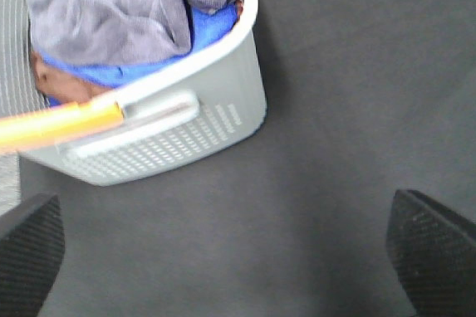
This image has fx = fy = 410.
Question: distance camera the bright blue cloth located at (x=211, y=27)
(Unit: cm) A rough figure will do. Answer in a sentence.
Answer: That's 45 centimetres.

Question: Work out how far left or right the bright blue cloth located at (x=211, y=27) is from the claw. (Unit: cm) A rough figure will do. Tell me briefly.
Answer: Best guess: 1 centimetre left.

